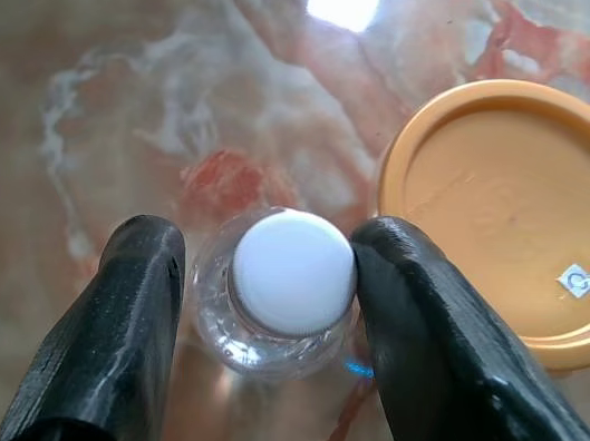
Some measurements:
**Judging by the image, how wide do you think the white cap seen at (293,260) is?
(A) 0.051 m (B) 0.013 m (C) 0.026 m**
(C)

